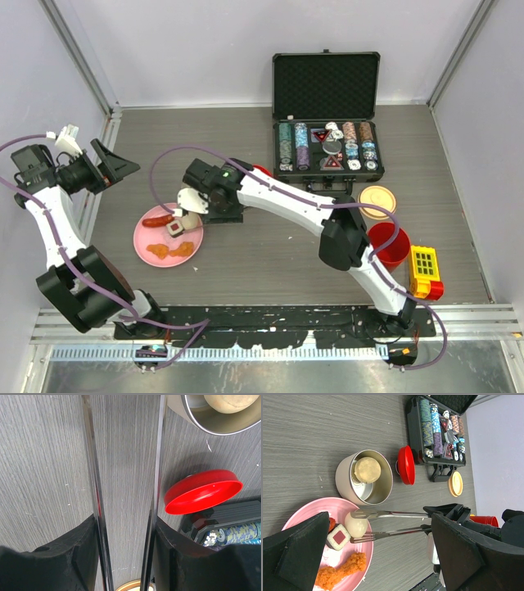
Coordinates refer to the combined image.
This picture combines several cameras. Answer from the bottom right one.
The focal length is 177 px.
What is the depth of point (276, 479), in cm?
29.8
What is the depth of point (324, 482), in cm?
35.8
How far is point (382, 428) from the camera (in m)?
0.487
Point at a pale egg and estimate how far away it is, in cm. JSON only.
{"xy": [355, 525], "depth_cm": 35.6}
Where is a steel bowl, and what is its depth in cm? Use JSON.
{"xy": [344, 478], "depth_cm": 34.2}
